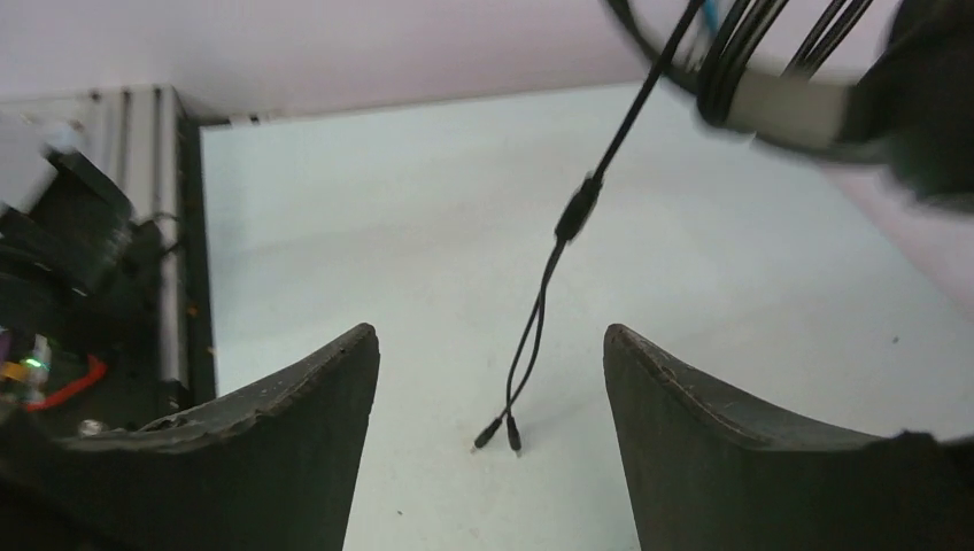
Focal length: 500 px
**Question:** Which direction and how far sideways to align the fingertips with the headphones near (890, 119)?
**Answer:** 105 mm right

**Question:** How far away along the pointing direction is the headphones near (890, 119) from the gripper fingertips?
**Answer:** around 32 mm

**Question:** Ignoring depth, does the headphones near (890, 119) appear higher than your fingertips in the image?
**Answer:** yes

